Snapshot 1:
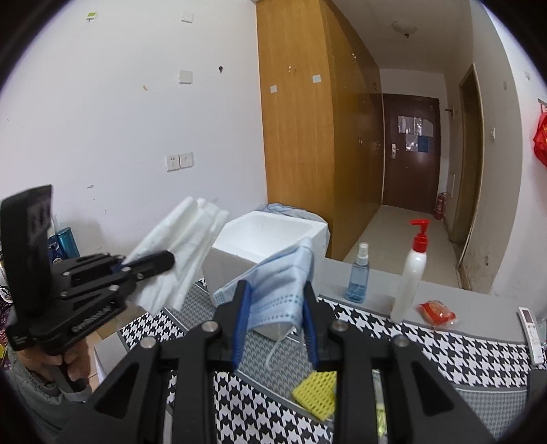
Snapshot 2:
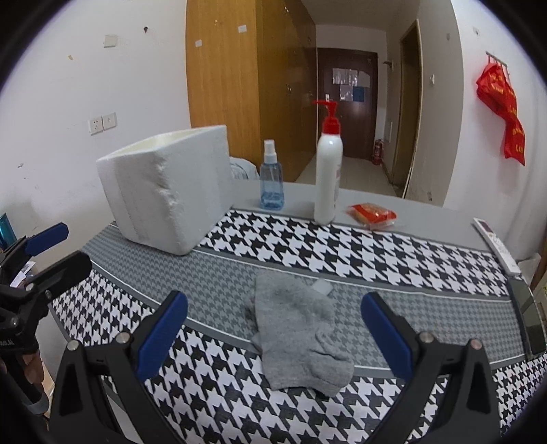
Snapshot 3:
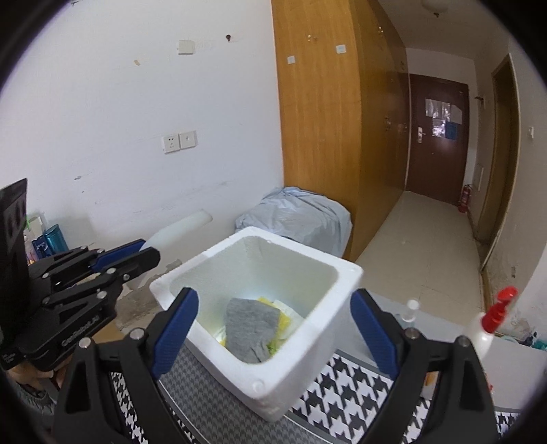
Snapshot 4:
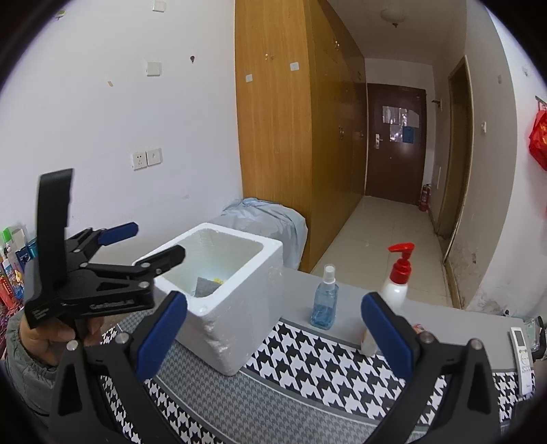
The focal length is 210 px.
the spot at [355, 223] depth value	2.45m
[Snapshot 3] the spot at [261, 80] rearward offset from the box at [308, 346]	0.94m
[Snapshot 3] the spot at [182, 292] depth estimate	0.10m
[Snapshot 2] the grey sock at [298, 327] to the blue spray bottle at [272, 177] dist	0.26m
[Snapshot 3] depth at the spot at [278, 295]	0.31m
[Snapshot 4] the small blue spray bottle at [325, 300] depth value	0.32m
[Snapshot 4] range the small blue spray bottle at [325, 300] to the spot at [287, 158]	1.18m
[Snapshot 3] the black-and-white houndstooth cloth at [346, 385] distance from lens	0.23m
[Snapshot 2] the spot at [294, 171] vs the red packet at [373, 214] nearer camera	the red packet at [373, 214]
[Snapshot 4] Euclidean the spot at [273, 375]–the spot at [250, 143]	1.47m
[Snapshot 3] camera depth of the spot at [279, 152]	1.43m
